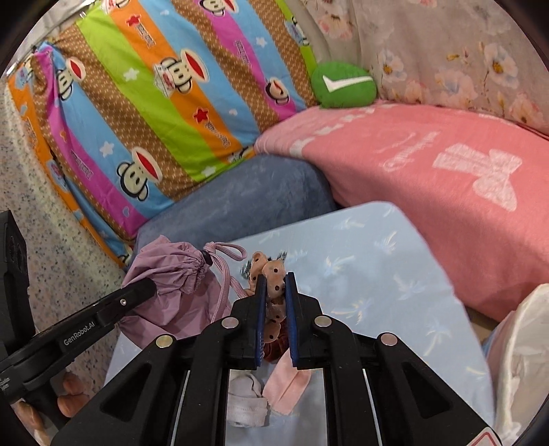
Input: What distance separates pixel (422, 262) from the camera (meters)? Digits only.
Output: 0.266
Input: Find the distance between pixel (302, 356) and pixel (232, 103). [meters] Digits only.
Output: 0.966
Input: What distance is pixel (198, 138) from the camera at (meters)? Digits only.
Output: 0.794
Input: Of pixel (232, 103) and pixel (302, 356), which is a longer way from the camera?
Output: pixel (232, 103)
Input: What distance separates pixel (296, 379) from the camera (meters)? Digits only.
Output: 0.209
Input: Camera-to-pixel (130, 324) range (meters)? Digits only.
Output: 0.134
